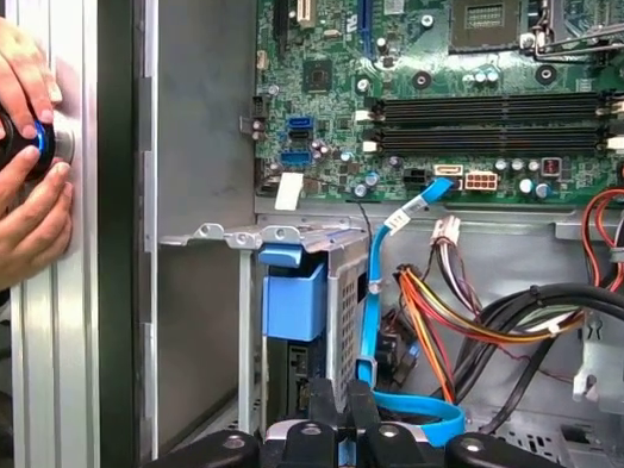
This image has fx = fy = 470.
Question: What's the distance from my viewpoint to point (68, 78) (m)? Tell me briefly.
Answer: The camera is 0.424 metres from point (68, 78).

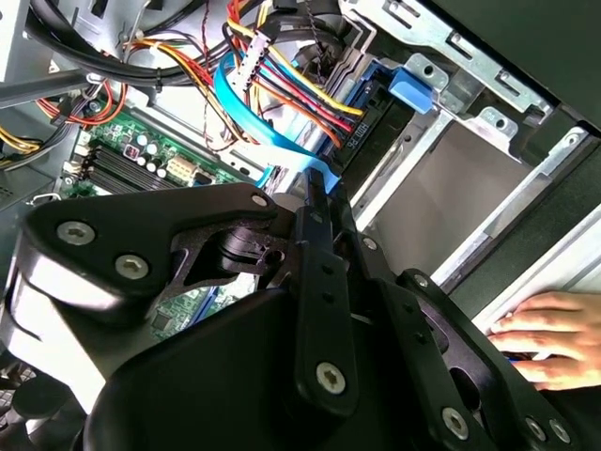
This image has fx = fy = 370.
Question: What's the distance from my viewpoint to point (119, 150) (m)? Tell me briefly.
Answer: The camera is 0.305 metres from point (119, 150).

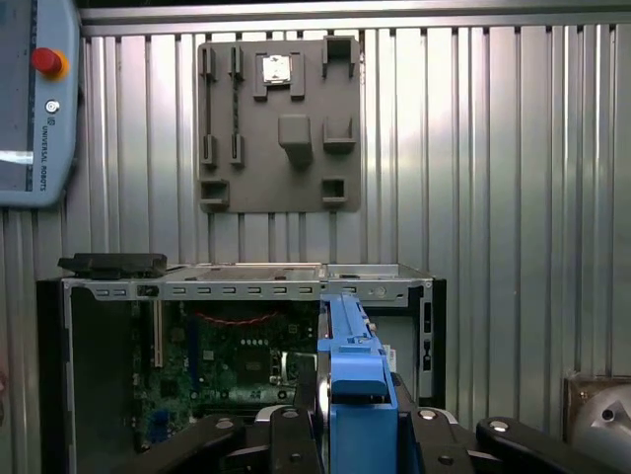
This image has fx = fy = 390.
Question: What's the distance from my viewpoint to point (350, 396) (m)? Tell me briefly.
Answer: The camera is 0.121 metres from point (350, 396).

